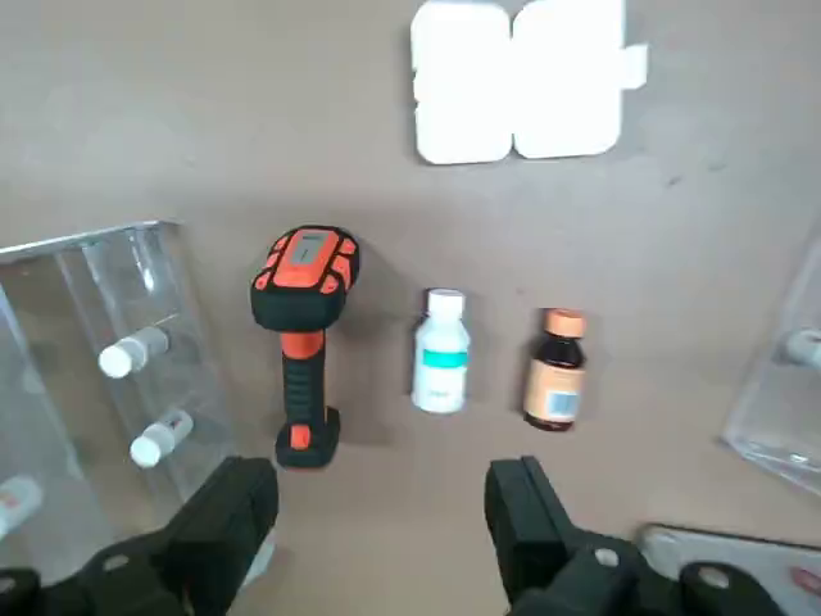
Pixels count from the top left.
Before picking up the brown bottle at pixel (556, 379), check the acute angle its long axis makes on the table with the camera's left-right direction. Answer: around 85 deg
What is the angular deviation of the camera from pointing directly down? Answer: around 15 deg
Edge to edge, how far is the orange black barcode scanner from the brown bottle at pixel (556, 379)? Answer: around 0.156 metres
